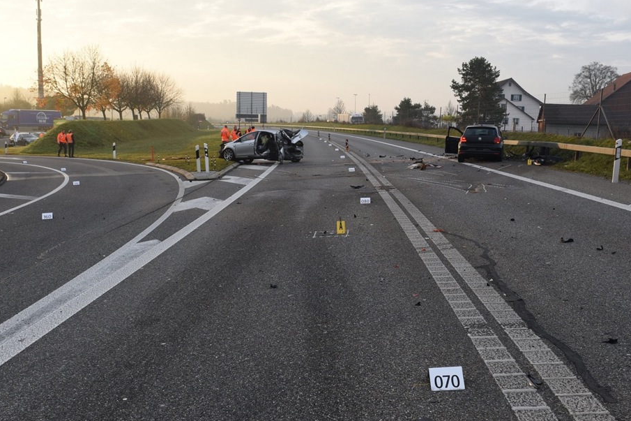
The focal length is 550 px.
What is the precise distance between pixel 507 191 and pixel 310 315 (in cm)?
924

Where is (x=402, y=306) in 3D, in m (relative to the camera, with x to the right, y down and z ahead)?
(0.78, 0.85, 4.93)

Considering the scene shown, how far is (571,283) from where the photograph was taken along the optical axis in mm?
5549

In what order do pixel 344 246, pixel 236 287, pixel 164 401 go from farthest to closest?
pixel 344 246 → pixel 236 287 → pixel 164 401

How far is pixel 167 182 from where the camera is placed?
55.7ft

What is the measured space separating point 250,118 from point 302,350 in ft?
250

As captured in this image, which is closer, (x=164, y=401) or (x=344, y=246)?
(x=164, y=401)

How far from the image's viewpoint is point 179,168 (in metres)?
21.1

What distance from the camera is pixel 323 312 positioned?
15.8 ft

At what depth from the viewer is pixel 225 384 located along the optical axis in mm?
3547

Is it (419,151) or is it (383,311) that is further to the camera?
(419,151)

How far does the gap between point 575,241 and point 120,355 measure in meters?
6.01

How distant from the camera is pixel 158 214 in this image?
1073 centimetres

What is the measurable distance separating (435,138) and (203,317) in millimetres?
36996

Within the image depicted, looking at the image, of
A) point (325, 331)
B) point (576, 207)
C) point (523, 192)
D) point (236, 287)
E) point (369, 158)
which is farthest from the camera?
point (369, 158)

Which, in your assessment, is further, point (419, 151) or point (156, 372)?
point (419, 151)

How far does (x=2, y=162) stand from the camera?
32825 millimetres

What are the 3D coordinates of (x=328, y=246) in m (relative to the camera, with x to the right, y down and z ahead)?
(0.18, 0.48, 7.46)

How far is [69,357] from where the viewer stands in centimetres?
404

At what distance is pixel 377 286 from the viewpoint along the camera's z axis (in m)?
5.54

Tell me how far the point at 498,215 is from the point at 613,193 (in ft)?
13.3

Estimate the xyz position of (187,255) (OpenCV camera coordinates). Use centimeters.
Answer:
(-165, 57, 714)

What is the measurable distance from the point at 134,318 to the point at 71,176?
1830 cm
